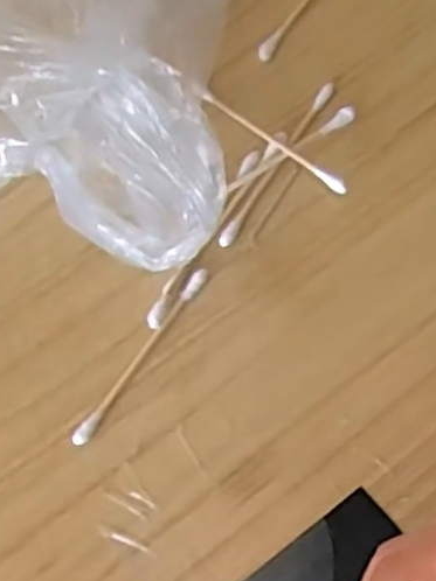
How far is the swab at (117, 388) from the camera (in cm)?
29.0
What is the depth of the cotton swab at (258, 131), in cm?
30.0
